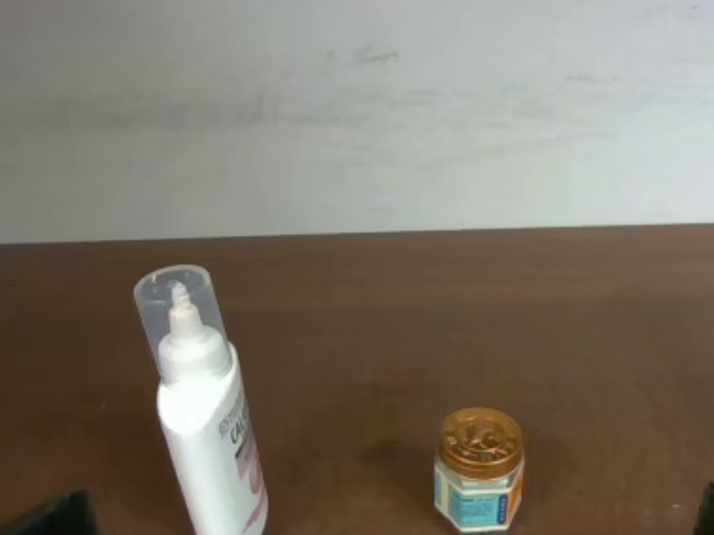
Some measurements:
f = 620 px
[request] Need the jar's length. Answer in meters. Tell me briefly.
[reply] Somewhere around 0.059m.
[request] Determine the distance from the jar at (478, 460) to the bottle at (201, 394). Answer in meters. Tell me briefly.
[reply] Estimated: 0.125m.
[request] In this image, which is closer: the bottle at (201, 394) or the jar? Tell me briefly.
[reply] Going with the bottle.
[request] How wide is the jar from the gripper's point of view? Answer in meters. Tell me briefly.
[reply] About 0.041m.
